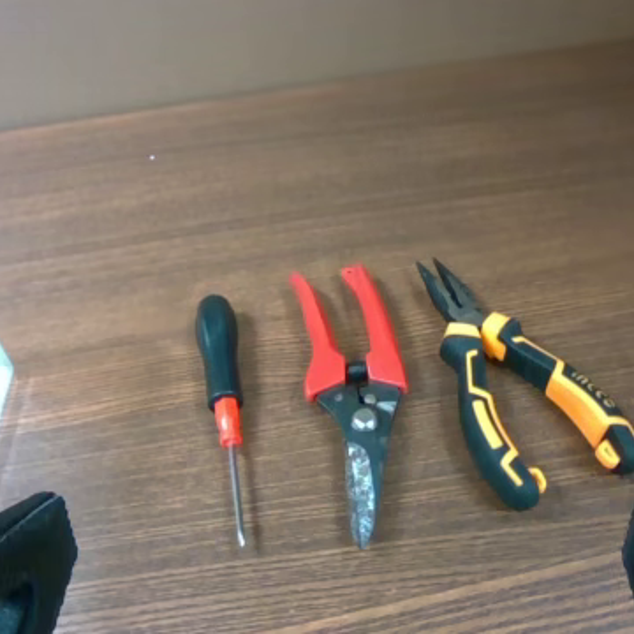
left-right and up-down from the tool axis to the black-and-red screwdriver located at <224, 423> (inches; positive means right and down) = [-2.4, 3.4]
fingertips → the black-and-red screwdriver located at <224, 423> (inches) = 7.3
